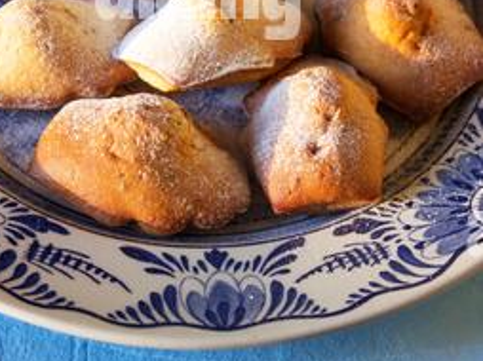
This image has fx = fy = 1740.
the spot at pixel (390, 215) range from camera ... 60.7 centimeters
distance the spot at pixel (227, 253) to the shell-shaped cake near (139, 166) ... 4.2 centimeters
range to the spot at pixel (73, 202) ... 60.8 centimeters
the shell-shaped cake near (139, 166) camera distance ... 59.8 centimeters
